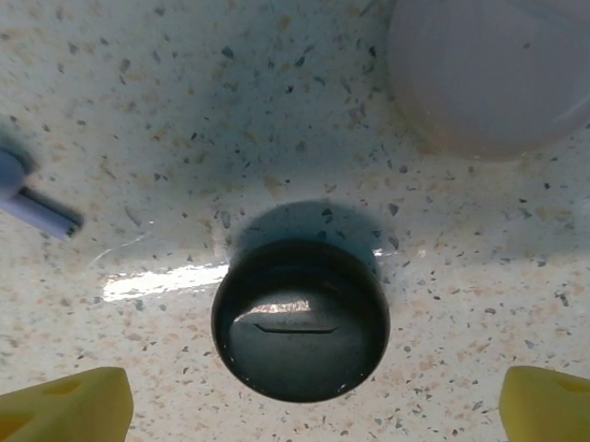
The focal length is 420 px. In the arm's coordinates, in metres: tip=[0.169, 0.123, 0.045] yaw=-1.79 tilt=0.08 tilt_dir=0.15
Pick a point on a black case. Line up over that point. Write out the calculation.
Black case: at (300, 321)
Spot straight below the gripper: (316, 336)
Offset right in the image ≈ -0.003 m
Offset up in the image ≈ 0.004 m
Image right, in the arm's axes = (cos(yaw), sin(yaw)) = (cos(-1.79), sin(-1.79)) = (-0.217, -0.976)
Image up, in the arm's axes = (-sin(yaw), cos(yaw)) = (0.976, -0.217)
Move = offset right × image right + offset up × image up = -0.003 × (-0.217, -0.976) + 0.004 × (0.976, -0.217) = (0.005, 0.002) m
Target = tip + move = (0.169, 0.123) + (0.005, 0.002) = (0.174, 0.125) m
Distance to move = √(0.005² + 0.002²) = 0.005 m
Lined up before moving (within 0.02 m)? 0.005 < 0.02, so yes
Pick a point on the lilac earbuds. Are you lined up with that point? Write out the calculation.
Lilac earbuds: at (11, 184)
Spot straight below the gripper: (316, 336)
Offset right in the image ≈ -0.077 m
Offset up in the image ≈ 0.039 m
Image right, in the arm's axes = (cos(yaw), sin(yaw)) = (cos(-1.79), sin(-1.79)) = (-0.217, -0.976)
Image up, in the arm's axes = (-sin(yaw), cos(yaw)) = (0.976, -0.217)
Move = offset right × image right + offset up × image up = -0.077 × (-0.217, -0.976) + 0.039 × (0.976, -0.217) = (0.055, 0.067) m
Target = tip + move = (0.169, 0.123) + (0.055, 0.067) = (0.224, 0.190) m
Distance to move = √(0.055² + 0.067²) = 0.087 m
Lined up (within 0.02 m)? 0.087 ≥ 0.02, so no
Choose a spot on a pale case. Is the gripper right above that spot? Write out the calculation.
Pale case: at (511, 55)
Spot straight below the gripper: (316, 336)
Offset right in the image ≈ 0.041 m
Offset up in the image ≈ 0.068 m
Image right, in the arm's axes = (cos(yaw), sin(yaw)) = (cos(-1.79), sin(-1.79)) = (-0.217, -0.976)
Image up, in the arm's axes = (-sin(yaw), cos(yaw)) = (0.976, -0.217)
Move = offset right × image right + offset up × image up = 0.041 × (-0.217, -0.976) + 0.068 × (0.976, -0.217) = (0.057, -0.055) m
Target = tip + move = (0.169, 0.123) + (0.057, -0.055) = (0.226, 0.068) m
Distance to move = √(0.057² + (-0.055)²) = 0.079 m
Lined up (within 0.02 m)? 0.079 ≥ 0.02, so no
